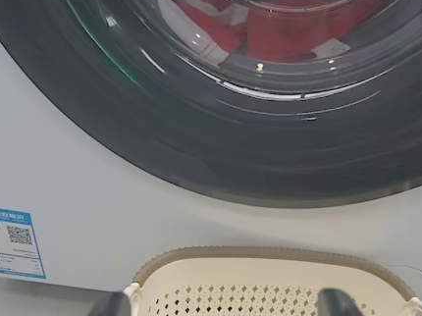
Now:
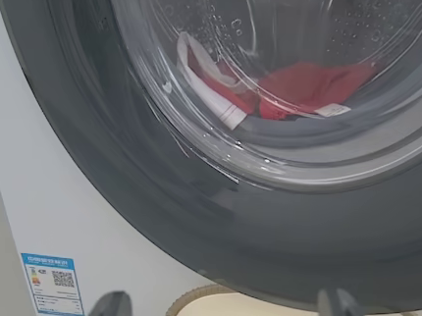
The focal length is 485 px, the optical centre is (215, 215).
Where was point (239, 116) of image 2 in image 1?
[222, 53]
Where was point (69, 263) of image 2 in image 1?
[26, 217]
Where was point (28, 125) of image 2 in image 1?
out of view
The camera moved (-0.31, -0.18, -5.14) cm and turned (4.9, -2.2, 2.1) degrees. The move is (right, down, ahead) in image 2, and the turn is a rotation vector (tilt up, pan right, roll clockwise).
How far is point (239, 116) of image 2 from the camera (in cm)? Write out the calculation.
In image 1: (222, 53)
Lens distortion: small
With the camera's turn undone = (222, 53) rotated by (-4.9, 2.2, -2.1) degrees = (235, 97)
Disparity in y = 97 - 116 = -19 px
Pixels from centre = 97 - 215 = -118 px
Depth = (focal length · move down - pixels from centre · move ahead) / disparity = (485 · (-0.18) - (-118) · (-5.14)) / (-19) = (-87.3 - 606.52) / (-19) = -693.82 / (-19) = 36.5 cm
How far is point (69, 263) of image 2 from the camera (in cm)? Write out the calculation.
In image 1: (26, 217)
Lens distortion: small
With the camera's turn undone = (26, 217) rotated by (-4.9, 2.2, -2.1) degrees = (47, 265)
Disparity in x = 47 - 69 = -22 px
Pixels from centre = 47 - 215 = -168 px
Depth = (focal length · move right - pixels from centre · move ahead) / disparity = (485 · (-0.31) - (-168) · (-5.14)) / (-22) = (-150.35 - 863.52) / (-22) = -1013.87 / (-22) = 46.1 cm
